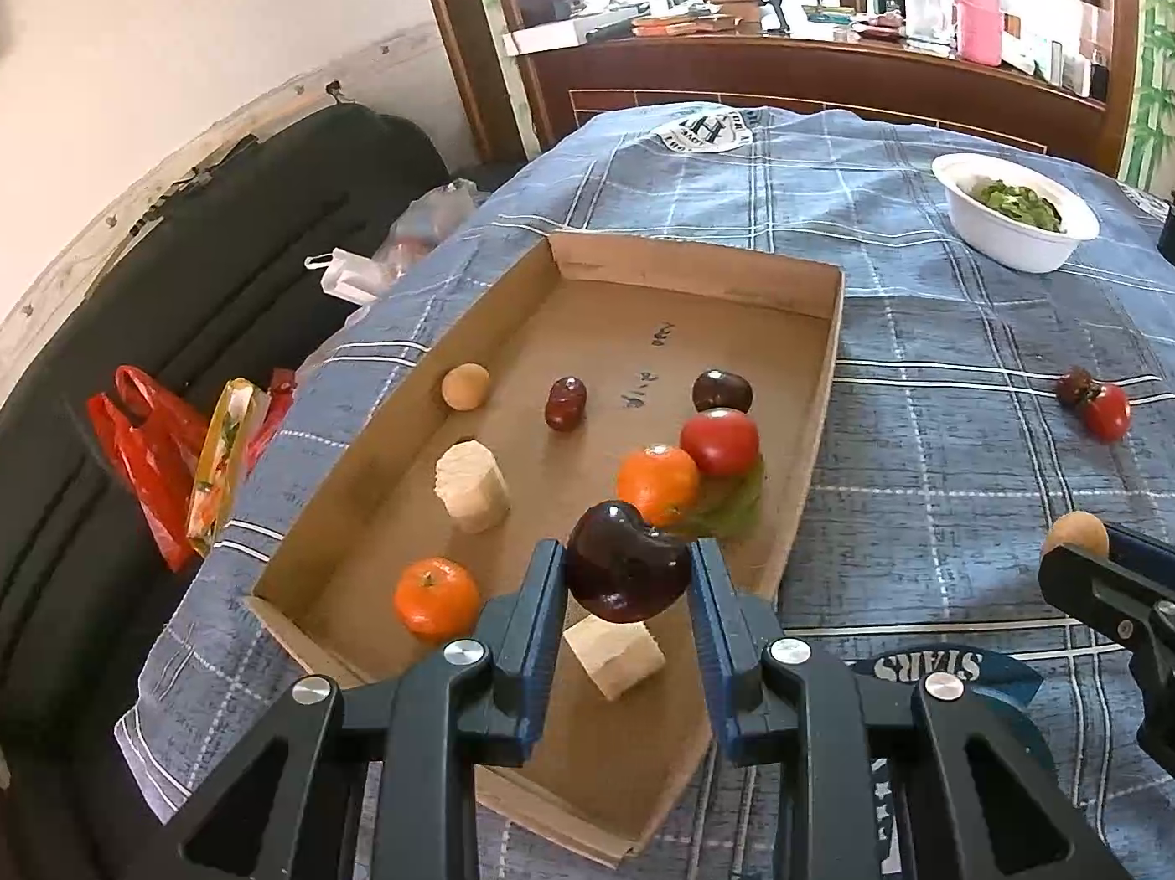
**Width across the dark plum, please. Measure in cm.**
Roughly 2.9 cm.

